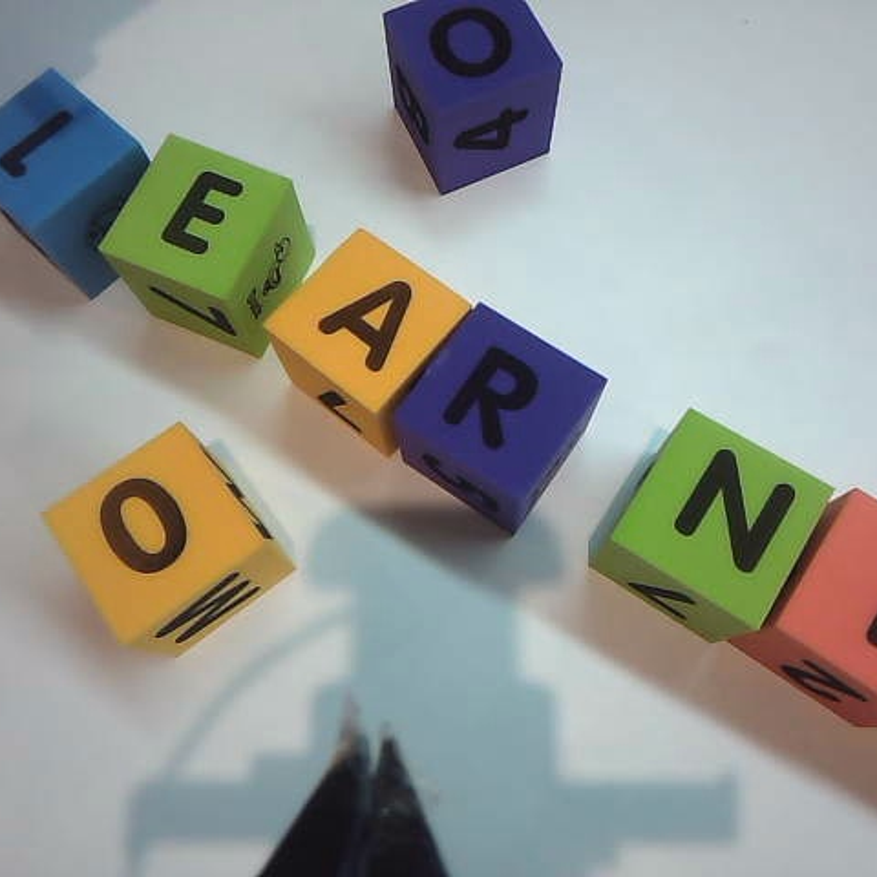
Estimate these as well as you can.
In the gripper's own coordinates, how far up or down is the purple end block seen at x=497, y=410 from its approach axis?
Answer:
5.0 centimetres down
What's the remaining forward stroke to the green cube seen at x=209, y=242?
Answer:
21.5 centimetres
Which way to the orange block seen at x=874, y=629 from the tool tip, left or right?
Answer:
right
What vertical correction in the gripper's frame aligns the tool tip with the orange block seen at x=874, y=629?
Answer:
9.4 centimetres down
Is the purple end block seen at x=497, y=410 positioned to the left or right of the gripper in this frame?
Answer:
right
